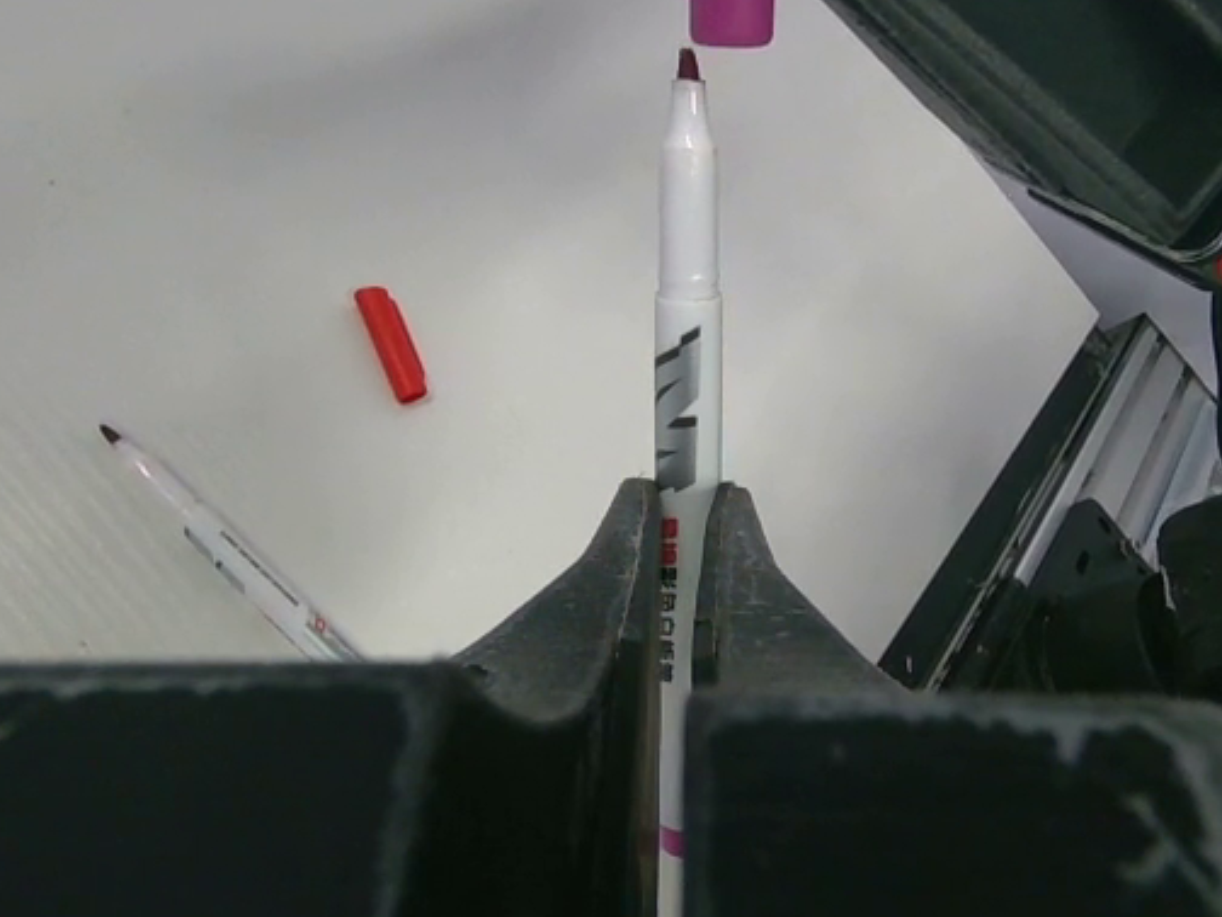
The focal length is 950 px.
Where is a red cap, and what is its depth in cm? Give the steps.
Pixel: (384, 319)
Edges: (370, 287), (416, 399)
Size in the image = √((416 − 370)² + (399 − 287)²) = 121 px
Physical size ≈ 4.3 cm
Depth = focal length × physical size / size in the image = 950 × 4.3 / 121 = 33.8 cm
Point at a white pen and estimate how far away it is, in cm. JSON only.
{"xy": [282, 602], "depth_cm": 28.1}
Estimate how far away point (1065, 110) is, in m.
0.128
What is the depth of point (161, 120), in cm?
32.1
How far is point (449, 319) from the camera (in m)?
0.352
